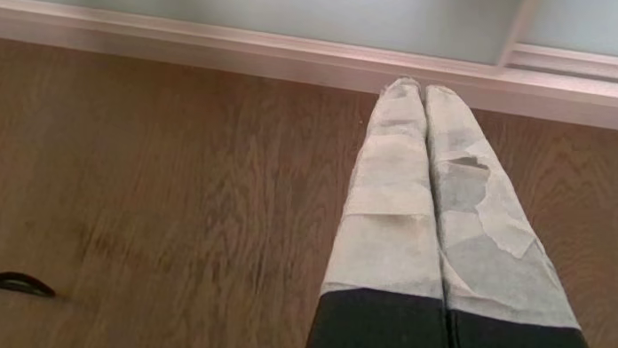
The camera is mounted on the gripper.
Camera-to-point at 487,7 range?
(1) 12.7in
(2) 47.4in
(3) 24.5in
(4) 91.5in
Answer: 3
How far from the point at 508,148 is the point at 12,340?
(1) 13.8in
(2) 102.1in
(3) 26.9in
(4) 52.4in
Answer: 3
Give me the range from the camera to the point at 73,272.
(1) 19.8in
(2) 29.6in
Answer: 2
